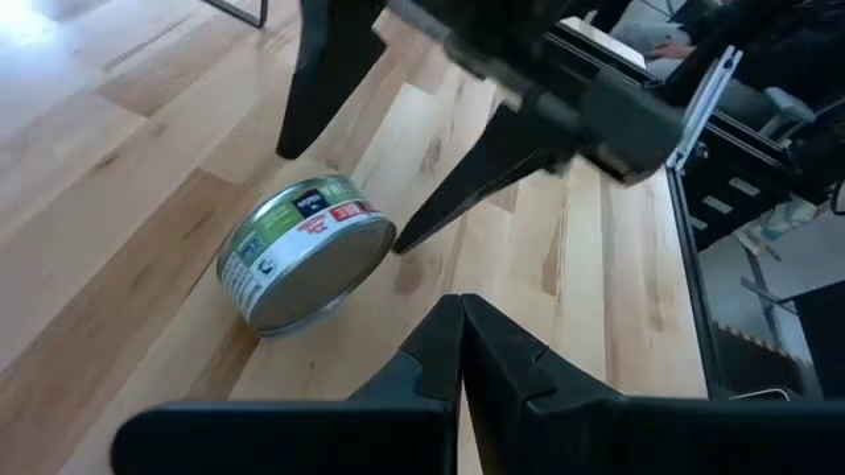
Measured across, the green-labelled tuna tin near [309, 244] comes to 7.2 cm.
